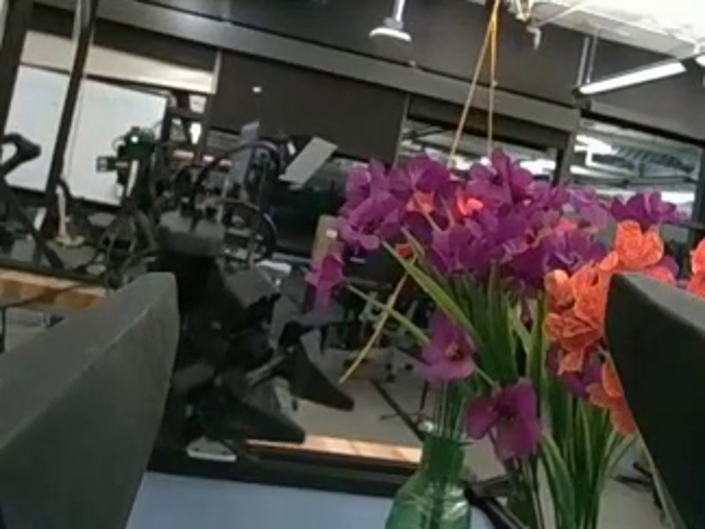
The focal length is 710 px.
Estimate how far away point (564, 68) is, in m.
4.373
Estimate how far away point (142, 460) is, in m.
0.090
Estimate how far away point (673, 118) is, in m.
4.387
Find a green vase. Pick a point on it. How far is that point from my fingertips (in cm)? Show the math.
Where the fingertips would meet: pixel (410, 308), depth: about 10.9 cm
Green vase: pixel (429, 512), depth: about 57.9 cm
Ahead = object depth - fingertip depth = 57.9 - 10.9 = 47.0 cm
Right of the fingertips: about 6.2 cm
Down from the fingertips: about 24.9 cm
Distance = sqrt(ahead^2 + right^2 + down^2) = sqrt(47.0^2 + 6.2^2 + 24.9^2) = 53.5 cm
